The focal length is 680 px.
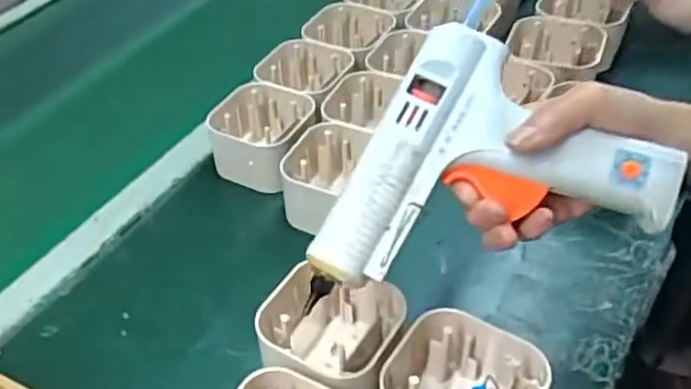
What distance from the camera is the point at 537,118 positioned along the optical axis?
1.291ft

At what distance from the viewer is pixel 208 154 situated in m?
0.670

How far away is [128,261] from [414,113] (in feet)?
0.982

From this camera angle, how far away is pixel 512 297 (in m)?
0.549

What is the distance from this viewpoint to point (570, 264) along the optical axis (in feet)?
1.882

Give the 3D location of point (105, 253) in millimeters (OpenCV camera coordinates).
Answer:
(-212, 52, 574)

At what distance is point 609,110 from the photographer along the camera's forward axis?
40.0 centimetres

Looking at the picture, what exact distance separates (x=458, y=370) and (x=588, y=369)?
0.292 ft

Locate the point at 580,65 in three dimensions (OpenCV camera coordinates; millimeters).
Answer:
(220, -122, 686)

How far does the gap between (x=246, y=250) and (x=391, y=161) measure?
9.52 inches

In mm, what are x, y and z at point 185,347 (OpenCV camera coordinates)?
(-125, 119, 511)

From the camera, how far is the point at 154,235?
591mm

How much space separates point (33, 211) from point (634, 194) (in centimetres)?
54.4

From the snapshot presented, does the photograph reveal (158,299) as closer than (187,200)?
Yes

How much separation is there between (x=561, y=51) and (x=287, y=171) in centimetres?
33.5

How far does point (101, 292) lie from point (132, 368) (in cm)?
8.2

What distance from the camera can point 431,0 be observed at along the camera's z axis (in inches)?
30.57

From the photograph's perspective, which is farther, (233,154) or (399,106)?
(233,154)

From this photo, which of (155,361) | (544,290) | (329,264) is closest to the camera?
(329,264)

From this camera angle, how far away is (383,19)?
751 mm

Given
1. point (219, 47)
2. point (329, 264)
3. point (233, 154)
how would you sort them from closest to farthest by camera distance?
point (329, 264) → point (233, 154) → point (219, 47)

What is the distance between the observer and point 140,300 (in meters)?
0.542

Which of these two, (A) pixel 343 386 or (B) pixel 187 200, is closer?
(A) pixel 343 386
